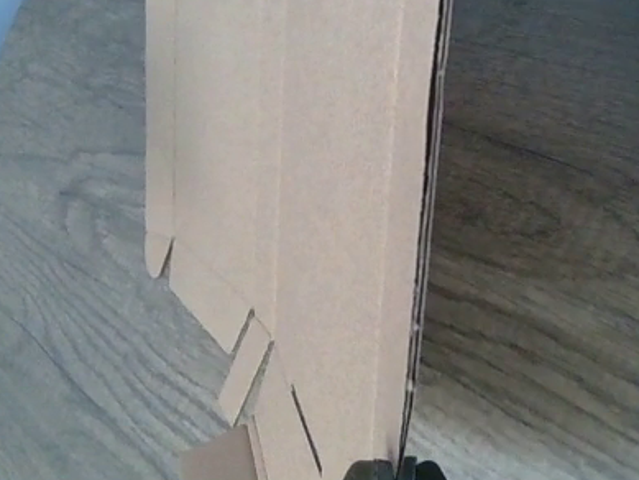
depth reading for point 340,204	16.5 centimetres.
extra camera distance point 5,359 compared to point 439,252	20.3 centimetres.
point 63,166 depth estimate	49.6 centimetres.
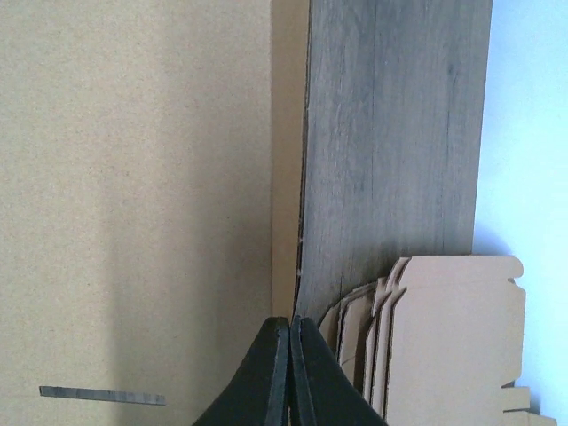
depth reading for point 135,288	18.9 centimetres.
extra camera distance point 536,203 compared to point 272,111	18.8 centimetres.
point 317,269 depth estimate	27.6 centimetres.
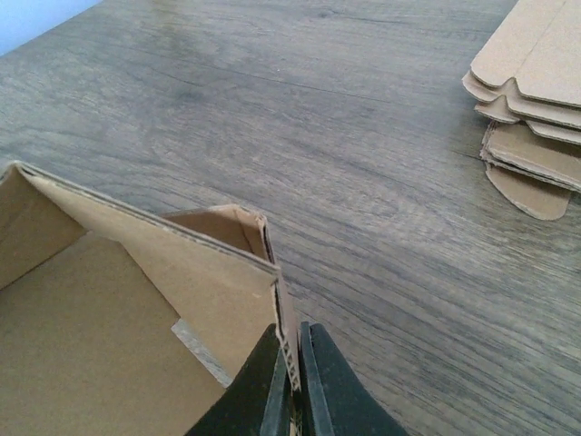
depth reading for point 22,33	53.8 centimetres.
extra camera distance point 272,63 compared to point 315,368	29.0 centimetres.
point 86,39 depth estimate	47.2 centimetres.
